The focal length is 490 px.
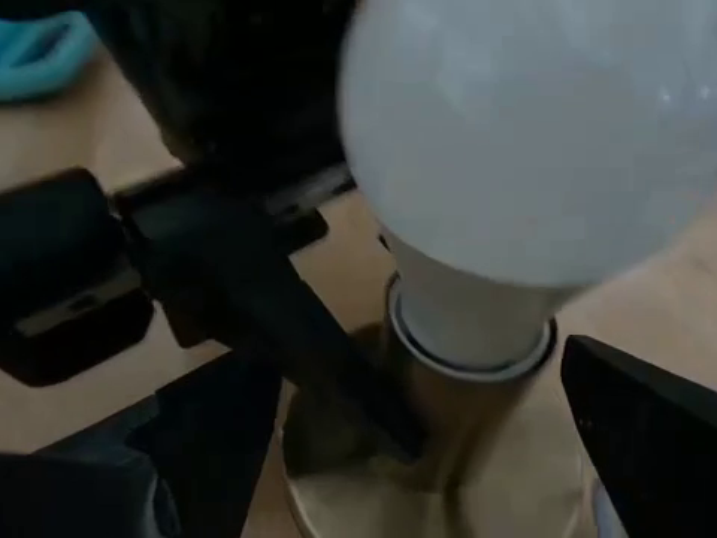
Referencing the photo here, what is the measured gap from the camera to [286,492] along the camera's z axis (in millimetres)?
156

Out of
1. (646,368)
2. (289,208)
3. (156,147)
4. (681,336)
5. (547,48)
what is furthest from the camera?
(156,147)

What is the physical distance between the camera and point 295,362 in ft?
0.39

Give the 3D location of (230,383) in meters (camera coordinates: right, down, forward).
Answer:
(-0.021, 0.019, 0.082)

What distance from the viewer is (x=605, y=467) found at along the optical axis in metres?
0.09

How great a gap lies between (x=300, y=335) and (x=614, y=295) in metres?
0.17

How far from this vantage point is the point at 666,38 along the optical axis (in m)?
0.06

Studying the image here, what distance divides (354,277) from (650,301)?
141 mm

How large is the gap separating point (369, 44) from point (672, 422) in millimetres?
69

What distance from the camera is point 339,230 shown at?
9.93 inches

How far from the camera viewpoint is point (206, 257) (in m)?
0.12

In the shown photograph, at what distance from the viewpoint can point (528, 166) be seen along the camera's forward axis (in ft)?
0.20

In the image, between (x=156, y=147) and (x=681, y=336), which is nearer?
(x=681, y=336)

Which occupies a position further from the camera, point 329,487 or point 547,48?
point 329,487

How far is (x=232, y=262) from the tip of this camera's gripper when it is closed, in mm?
50

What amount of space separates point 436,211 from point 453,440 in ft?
0.26

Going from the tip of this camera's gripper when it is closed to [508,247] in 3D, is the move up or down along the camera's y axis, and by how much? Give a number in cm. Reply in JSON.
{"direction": "up", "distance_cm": 2.2}

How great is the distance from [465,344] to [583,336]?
0.03 meters

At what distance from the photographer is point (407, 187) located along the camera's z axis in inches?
2.61

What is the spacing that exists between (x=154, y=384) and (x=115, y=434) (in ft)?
0.42

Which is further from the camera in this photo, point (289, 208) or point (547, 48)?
point (289, 208)

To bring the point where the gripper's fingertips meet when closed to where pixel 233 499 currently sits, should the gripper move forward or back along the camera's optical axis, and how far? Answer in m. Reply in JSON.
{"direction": "back", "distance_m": 0.025}

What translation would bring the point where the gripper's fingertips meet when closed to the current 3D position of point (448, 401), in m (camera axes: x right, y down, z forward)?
(0.006, 0.011, 0.003)

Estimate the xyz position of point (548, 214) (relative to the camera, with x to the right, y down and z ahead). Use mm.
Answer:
(24, -7, 62)

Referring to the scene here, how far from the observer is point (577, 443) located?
0.17 meters

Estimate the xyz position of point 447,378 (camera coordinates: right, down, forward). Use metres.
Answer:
(0.019, 0.023, 0.104)

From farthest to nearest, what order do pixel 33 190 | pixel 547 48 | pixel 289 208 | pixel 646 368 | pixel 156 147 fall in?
pixel 156 147 > pixel 289 208 > pixel 33 190 > pixel 646 368 > pixel 547 48
